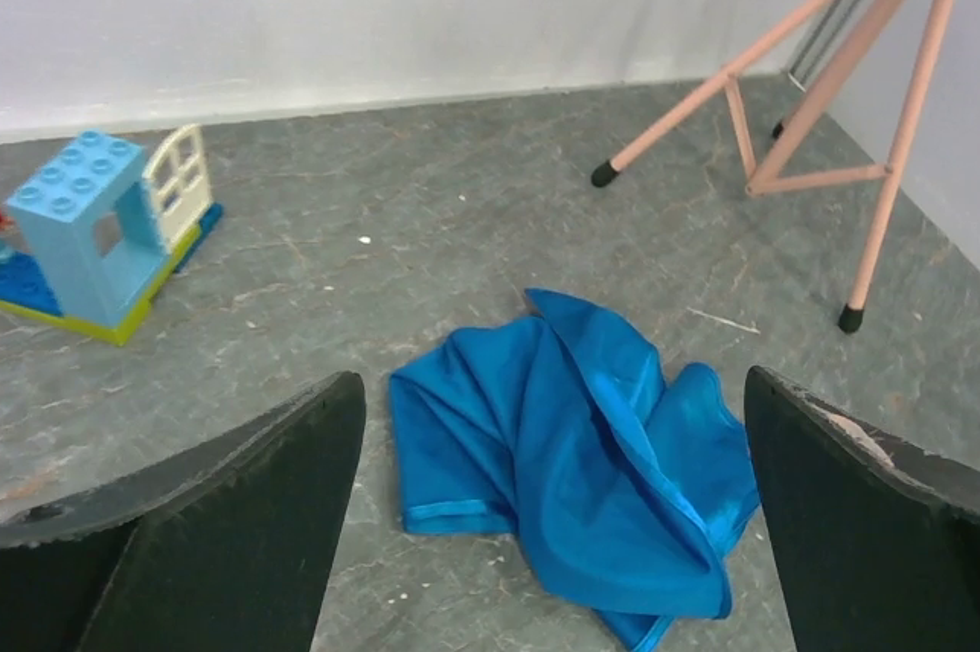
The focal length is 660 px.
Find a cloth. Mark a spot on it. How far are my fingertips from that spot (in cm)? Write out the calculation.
Where the fingertips would meet: at (552, 386), depth ≈ 14.9 cm
Cloth: at (575, 454), depth ≈ 39.9 cm
Forward = object depth − fingertip depth = 39.9 − 14.9 = 25.0 cm
Right of the fingertips ≈ 1.1 cm
Down from the fingertips ≈ 7.3 cm
Straight-line distance = √(forward² + right² + down²) = √(25.0² + 1.1² + 7.3²) = 26.1 cm
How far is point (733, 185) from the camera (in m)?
0.703
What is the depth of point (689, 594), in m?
0.371
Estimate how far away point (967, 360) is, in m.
0.642
